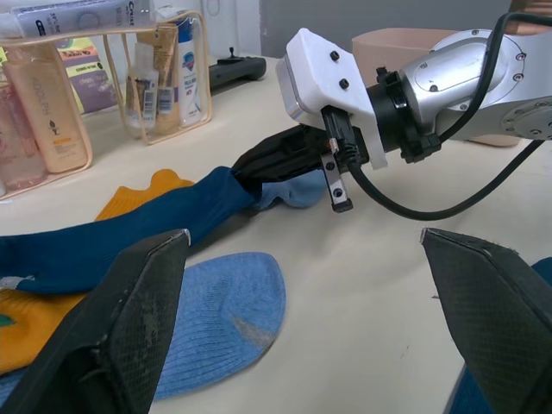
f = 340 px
How far is the point at [356, 166] from me, looking through this camera?
Answer:
approximately 18.4cm
How far do you reckon the point at [529, 73] is from the point at [393, 145]?
Answer:
approximately 8.1cm
What's the range from the camera to the point at [529, 73]?
Answer:
approximately 18.9cm
What is the distance between the camera and the point at [39, 257]?
Answer:
approximately 23.7cm
